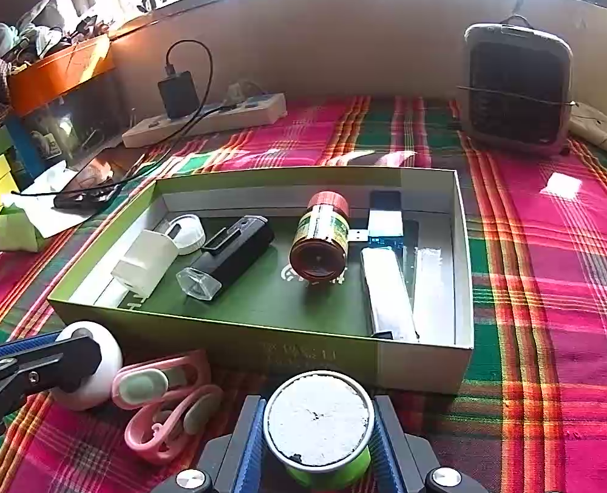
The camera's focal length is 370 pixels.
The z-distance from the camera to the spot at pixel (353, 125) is 43.9 cm.
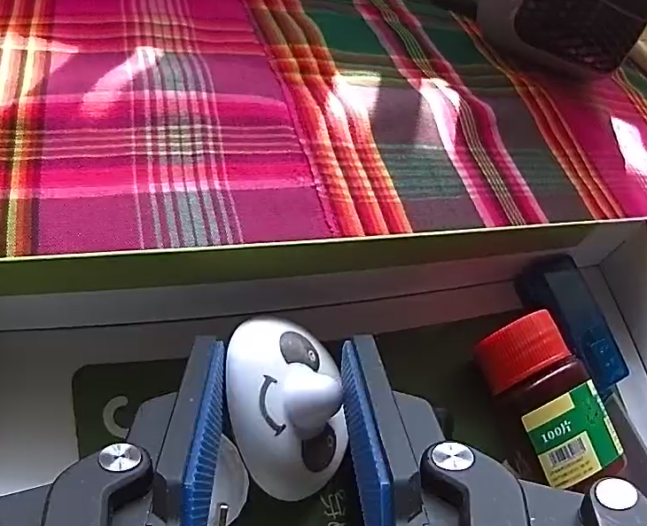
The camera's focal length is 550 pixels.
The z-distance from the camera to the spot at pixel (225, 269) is 13.3 cm.
